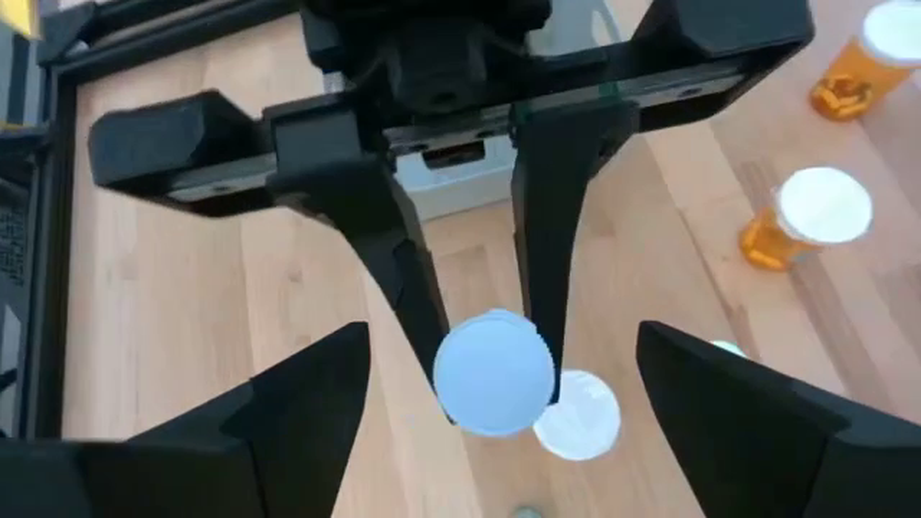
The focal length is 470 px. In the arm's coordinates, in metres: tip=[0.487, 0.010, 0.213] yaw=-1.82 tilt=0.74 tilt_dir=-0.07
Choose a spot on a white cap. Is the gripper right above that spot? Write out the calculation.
White cap: at (579, 417)
Going straight down, the gripper lands at: (507, 344)
Offset right in the picture ~ 0.025 m
Offset up in the picture ~ -0.008 m
Picture right, in the arm's axes = (cos(yaw), sin(yaw)) = (cos(-1.82), sin(-1.82)) = (-0.247, -0.969)
Picture up, in the arm's axes = (-sin(yaw), cos(yaw)) = (0.969, -0.247)
Move = offset right * picture right + offset up * picture up = 0.025 * (-0.247, -0.969) + (-0.008) * (0.969, -0.247) = (-0.014, -0.022) m
New position = tip + move = (0.487, 0.010) + (-0.014, -0.022) = (0.473, -0.012) m
Distance to move = sqrt((-0.014)**2 + (-0.022)**2) = 0.026 m
Lined up (within 0.02 m)? 0.026 >= 0.02, so no
